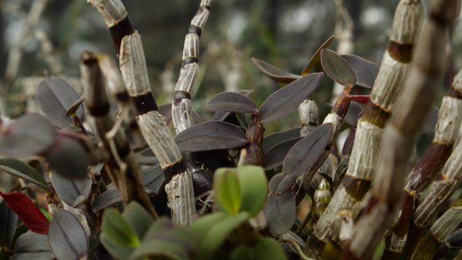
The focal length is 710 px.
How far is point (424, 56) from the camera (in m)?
0.33
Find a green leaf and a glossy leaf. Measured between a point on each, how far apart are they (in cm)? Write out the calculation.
Green leaf: at (252, 188), depth ≈ 39.6 cm
Glossy leaf: at (210, 137), depth ≈ 52.6 cm
Offset across the image ≈ 3.8 cm
Depth offset = 52.6 - 39.6 = 13.0 cm
Distance = √(offset across the image² + depth offset²) = √(3.8² + 13.0²) = 13.5 cm
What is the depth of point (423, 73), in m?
0.33
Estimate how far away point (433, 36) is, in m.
0.33
